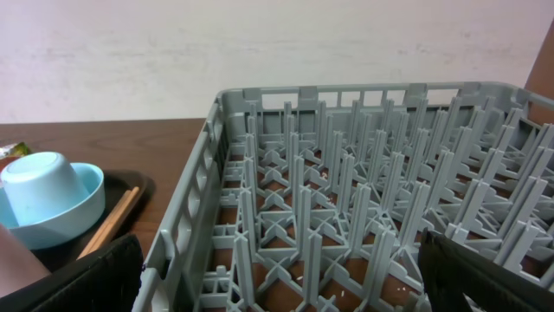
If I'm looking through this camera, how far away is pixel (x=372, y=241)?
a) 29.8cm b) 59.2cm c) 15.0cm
a)
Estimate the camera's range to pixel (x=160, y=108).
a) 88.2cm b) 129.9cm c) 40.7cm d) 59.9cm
d)
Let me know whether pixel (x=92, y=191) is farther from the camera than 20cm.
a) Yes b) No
a)
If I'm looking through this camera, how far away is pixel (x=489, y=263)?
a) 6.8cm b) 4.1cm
a)
